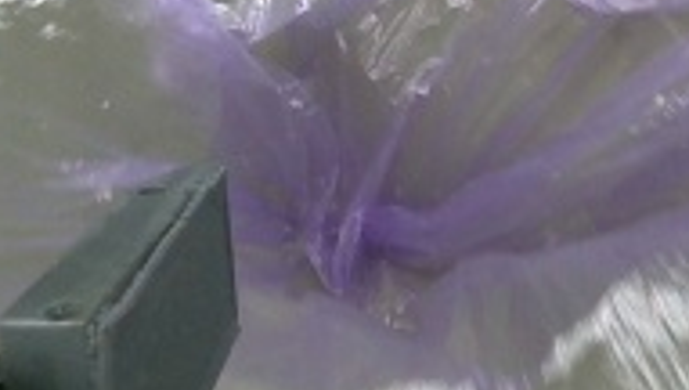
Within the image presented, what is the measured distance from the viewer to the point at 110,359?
0.226 feet

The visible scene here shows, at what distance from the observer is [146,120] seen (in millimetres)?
196

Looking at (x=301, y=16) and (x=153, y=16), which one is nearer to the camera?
(x=153, y=16)

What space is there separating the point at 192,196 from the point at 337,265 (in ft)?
0.639

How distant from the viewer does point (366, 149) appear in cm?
26.1

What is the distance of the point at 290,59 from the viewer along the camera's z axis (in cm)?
22.9

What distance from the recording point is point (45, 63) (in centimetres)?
17.9

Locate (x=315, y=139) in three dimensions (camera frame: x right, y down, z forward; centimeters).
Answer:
(-0.8, -1.8, 25.3)

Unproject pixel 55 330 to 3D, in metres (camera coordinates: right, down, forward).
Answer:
(-0.023, 0.011, 0.067)

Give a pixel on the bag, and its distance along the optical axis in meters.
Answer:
[449,74], 0.239 meters

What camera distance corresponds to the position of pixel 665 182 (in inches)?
7.10

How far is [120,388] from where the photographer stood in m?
0.071

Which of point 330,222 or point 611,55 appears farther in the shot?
point 330,222

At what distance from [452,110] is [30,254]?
0.130m

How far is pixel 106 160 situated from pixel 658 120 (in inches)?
5.15

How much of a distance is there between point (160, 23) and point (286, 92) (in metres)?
0.049

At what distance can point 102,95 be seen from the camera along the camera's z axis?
0.188 meters
